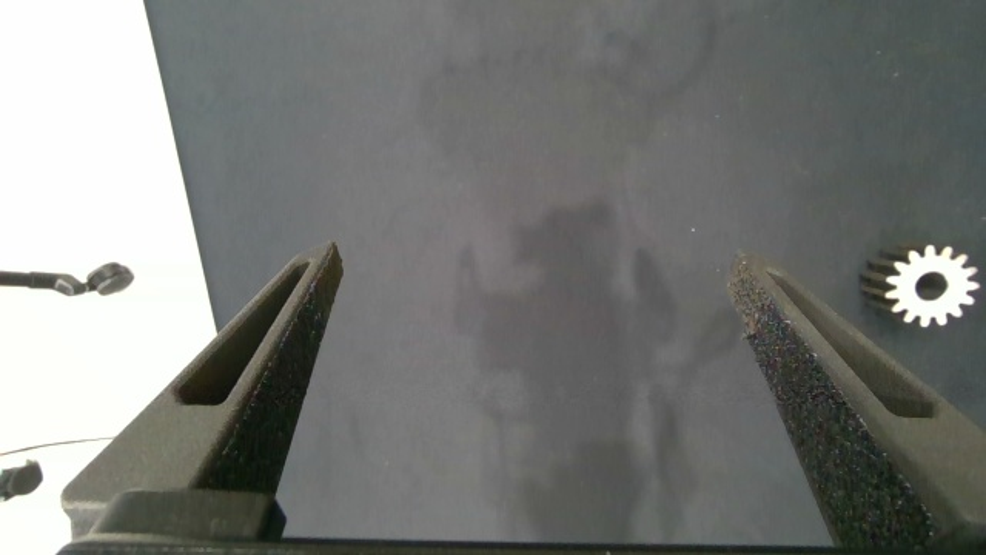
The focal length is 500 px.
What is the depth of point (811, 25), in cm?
26.9
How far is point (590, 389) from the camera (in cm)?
31.8
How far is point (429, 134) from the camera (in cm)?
30.8
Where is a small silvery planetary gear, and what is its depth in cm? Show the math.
Location: (915, 282)
Opposite edges: (920, 247), (920, 324)
Span in pixels = 324 - 247 = 77 px
Real span ≈ 4.0 cm
Depth = focal length × real span / span in pixels = 500 × 4.0 / 77 = 26.0 cm
